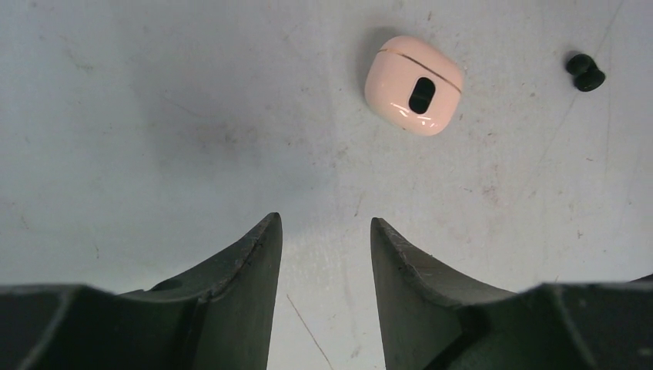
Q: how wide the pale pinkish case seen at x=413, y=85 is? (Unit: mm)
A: Looks like 51 mm.
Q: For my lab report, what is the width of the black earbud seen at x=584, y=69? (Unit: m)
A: It measures about 0.018 m.
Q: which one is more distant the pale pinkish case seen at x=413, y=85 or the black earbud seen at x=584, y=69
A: The black earbud is more distant.
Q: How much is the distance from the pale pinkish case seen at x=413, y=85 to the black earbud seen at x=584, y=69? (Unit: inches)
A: They're about 5.7 in apart.
